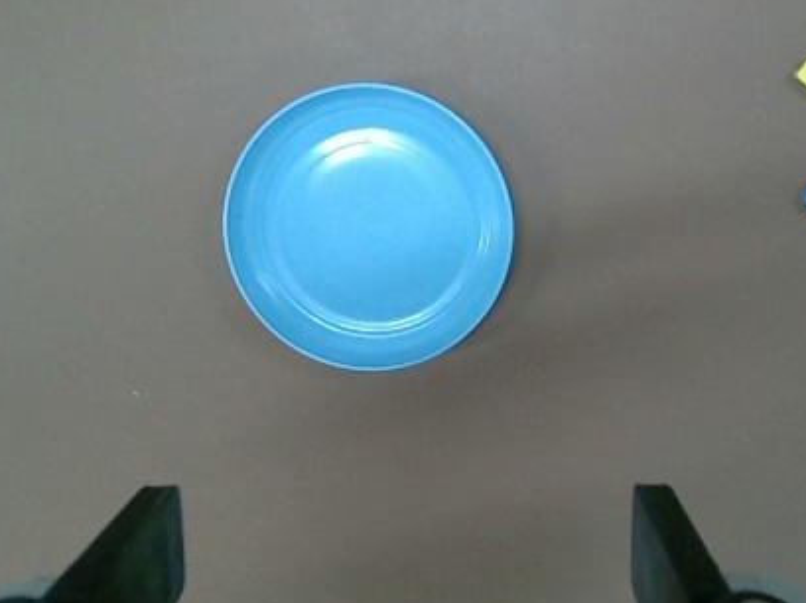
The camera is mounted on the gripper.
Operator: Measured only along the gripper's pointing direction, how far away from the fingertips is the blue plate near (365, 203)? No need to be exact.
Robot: 37 centimetres
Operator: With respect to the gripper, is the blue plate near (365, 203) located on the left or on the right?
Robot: Left
